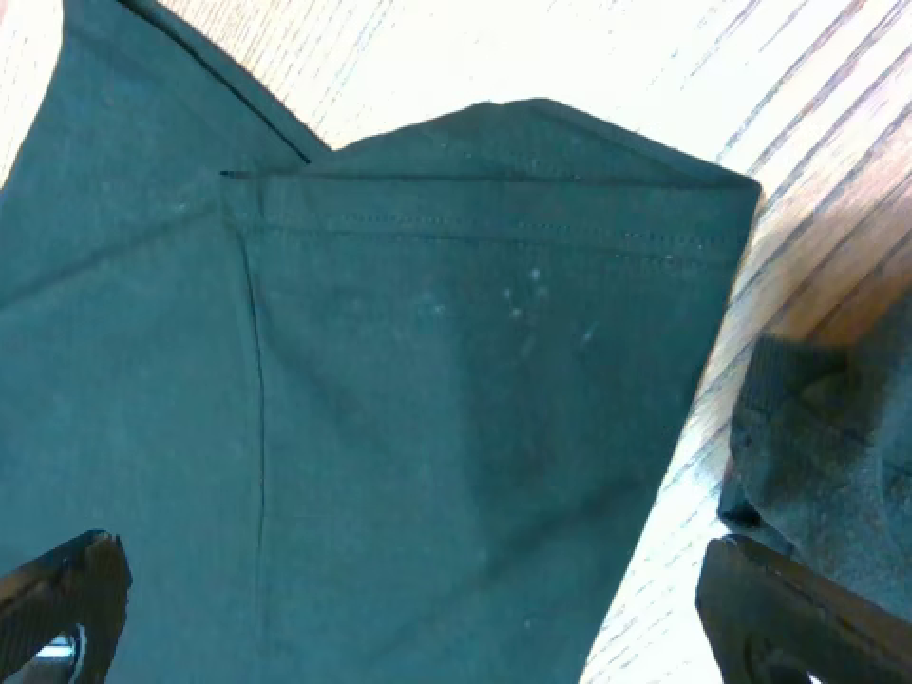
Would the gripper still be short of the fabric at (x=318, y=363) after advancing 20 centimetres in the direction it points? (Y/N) N
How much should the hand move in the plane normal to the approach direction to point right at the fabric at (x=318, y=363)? To line the gripper up with the fabric at (x=318, y=363) in its own frame, it should move 3.6 centimetres to the left and 3.2 centimetres down.
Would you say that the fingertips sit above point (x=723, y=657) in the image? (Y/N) Y.
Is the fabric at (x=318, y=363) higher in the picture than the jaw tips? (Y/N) Y.
